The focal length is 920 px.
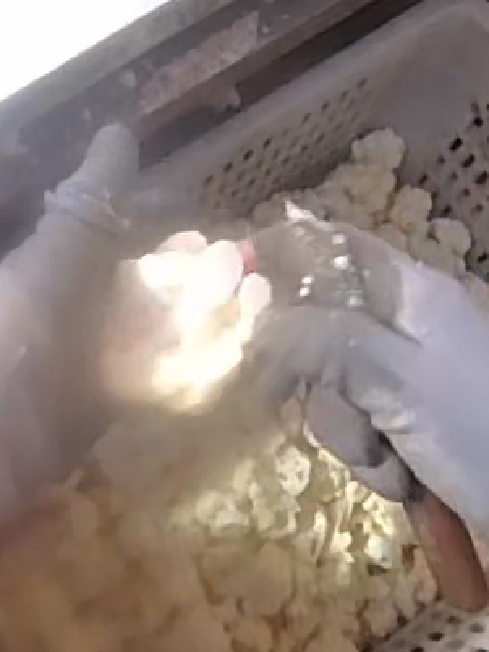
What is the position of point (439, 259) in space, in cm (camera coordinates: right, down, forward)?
(15.0, -5.3, 74.6)

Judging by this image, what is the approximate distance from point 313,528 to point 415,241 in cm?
24.1

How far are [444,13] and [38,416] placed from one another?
420 millimetres

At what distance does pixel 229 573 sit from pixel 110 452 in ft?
0.376

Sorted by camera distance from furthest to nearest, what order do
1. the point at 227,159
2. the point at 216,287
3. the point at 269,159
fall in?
1. the point at 269,159
2. the point at 227,159
3. the point at 216,287

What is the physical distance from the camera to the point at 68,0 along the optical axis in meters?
0.439

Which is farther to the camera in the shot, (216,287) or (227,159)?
(227,159)

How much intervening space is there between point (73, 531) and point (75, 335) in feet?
1.164

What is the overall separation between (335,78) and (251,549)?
1.052ft

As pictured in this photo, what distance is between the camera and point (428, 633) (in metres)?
0.641

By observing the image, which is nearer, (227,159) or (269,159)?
(227,159)

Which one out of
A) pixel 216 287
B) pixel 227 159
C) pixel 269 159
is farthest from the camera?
pixel 269 159

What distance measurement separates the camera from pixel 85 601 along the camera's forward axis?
24.87 inches

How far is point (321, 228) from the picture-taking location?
12.74 inches

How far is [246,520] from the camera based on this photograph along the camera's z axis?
25.28 inches

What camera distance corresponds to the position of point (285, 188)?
0.742 metres

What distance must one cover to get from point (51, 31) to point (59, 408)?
0.681 ft

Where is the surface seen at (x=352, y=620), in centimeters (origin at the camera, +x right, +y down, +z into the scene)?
(7.2, 20.4, 66.7)

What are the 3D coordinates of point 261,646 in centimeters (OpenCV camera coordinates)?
(0.9, 21.8, 64.7)

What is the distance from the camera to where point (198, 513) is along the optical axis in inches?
25.16

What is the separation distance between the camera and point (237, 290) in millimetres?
344

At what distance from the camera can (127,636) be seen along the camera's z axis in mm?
634

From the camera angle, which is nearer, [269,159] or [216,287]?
[216,287]
